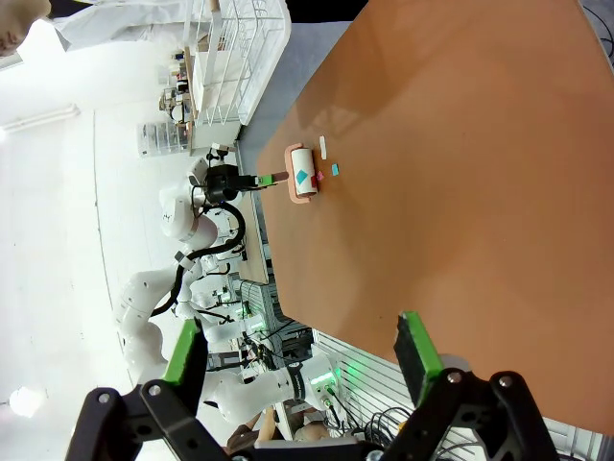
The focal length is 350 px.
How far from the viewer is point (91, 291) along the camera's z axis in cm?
416.4

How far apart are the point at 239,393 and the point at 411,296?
70.2cm

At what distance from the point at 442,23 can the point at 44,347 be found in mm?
5454

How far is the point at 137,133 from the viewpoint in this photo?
4.651m

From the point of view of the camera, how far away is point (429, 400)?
8.8cm

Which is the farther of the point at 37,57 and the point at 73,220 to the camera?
the point at 73,220

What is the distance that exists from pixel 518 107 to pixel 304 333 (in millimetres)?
2079

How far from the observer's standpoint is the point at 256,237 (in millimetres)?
2135

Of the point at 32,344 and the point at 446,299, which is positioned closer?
the point at 446,299

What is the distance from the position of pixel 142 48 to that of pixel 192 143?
1.615 meters

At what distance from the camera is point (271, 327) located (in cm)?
213.1

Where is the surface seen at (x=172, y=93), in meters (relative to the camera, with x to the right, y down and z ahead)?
(-1.926, -2.041, 4.399)

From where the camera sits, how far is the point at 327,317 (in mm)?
878

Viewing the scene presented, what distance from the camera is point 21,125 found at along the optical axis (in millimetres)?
3846

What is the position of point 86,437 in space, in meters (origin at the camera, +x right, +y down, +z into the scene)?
(-0.062, 0.056, 0.071)

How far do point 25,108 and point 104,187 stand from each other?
1899mm

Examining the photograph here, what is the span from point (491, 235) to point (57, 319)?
206.86 inches

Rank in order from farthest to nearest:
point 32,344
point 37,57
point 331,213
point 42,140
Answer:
1. point 42,140
2. point 32,344
3. point 37,57
4. point 331,213

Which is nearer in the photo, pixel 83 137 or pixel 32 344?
pixel 32 344

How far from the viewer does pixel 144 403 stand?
0.299 feet

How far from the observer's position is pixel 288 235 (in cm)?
109.6

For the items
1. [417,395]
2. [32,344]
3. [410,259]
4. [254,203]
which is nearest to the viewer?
[417,395]

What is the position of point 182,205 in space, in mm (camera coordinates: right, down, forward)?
(-315, -81, 837)
